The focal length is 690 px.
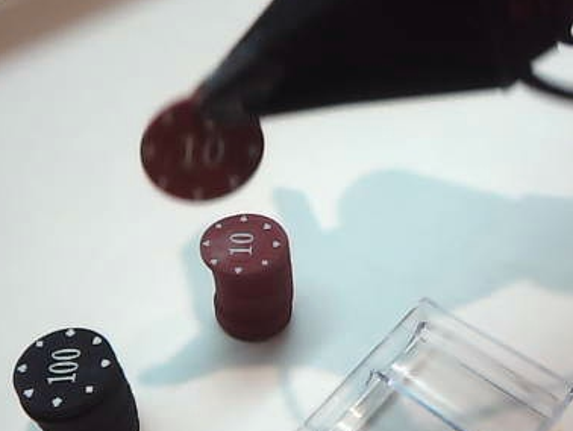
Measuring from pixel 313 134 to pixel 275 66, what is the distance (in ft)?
0.867

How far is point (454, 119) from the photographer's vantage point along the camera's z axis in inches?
18.30

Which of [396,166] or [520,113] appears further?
[520,113]

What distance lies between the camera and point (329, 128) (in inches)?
18.11

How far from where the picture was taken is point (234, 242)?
1.025 ft

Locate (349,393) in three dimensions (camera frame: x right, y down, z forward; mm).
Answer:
(29, 82, 313)

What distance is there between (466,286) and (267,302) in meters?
0.110

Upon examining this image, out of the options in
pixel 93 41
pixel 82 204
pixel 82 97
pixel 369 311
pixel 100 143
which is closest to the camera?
pixel 369 311

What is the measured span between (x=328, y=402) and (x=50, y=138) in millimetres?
266

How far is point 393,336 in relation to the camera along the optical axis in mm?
336

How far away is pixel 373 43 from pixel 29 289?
24.8 centimetres

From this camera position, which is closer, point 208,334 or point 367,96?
point 367,96

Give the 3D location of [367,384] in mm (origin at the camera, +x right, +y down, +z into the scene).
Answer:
(37, 78, 316)

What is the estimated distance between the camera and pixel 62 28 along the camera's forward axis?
0.562 metres

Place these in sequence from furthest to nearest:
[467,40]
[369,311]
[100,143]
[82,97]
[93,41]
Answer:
[93,41]
[82,97]
[100,143]
[369,311]
[467,40]

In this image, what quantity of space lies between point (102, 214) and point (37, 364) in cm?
15.3

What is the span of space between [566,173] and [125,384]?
29.1 centimetres

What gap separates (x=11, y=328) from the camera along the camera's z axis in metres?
0.342

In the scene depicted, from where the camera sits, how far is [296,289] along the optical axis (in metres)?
0.359

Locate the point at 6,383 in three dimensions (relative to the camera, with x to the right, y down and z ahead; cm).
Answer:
(-13.2, 7.9, 31.8)

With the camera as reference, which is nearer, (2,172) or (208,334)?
(208,334)

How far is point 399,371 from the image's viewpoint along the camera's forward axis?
1.054 ft

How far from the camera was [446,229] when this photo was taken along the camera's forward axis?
15.31 inches
